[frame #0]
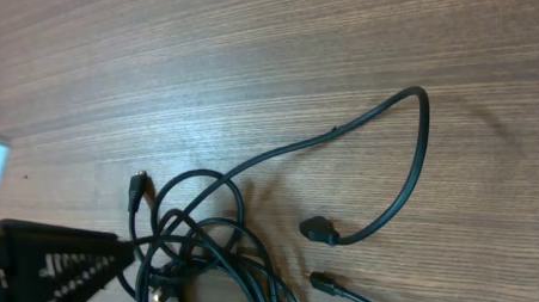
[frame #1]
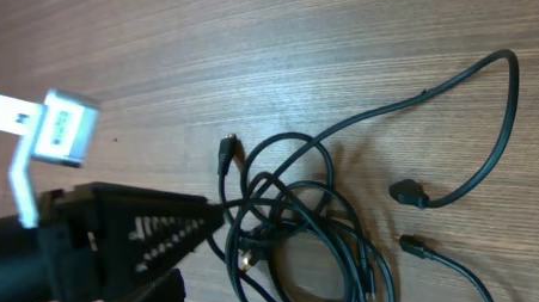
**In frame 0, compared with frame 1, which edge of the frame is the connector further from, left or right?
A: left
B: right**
B

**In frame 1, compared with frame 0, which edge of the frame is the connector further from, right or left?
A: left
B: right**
A

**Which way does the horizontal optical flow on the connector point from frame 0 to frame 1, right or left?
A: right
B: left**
A

